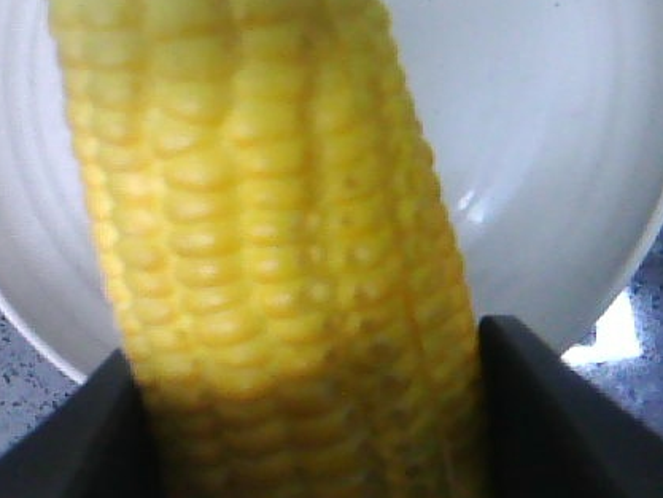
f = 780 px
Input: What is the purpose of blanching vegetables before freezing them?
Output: Blanching slows the enzyme activity that would otherwise degrade the colour, flavour and texture of the vegetables.
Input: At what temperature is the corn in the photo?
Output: The temperature of the corn cannot be determined from the photo.
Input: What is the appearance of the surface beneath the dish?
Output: The surface is greyish and speckled with dark spots.
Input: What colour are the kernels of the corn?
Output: The kernels of the corn are yellow.
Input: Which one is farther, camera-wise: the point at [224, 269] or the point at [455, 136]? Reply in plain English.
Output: Of the two, the point at [224, 269] and the point at [455, 136], the farther is the point at [455, 136].
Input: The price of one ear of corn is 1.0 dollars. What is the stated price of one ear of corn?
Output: 1.0 dollars
